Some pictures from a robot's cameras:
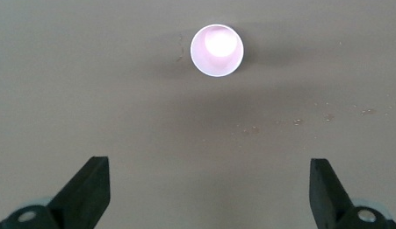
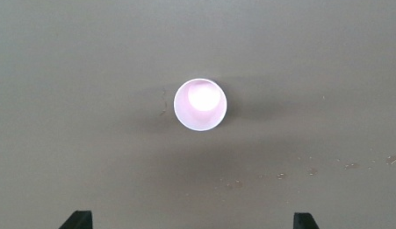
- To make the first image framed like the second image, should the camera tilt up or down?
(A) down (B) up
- B
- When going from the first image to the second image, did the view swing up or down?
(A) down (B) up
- B
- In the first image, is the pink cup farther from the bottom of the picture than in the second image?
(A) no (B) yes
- B
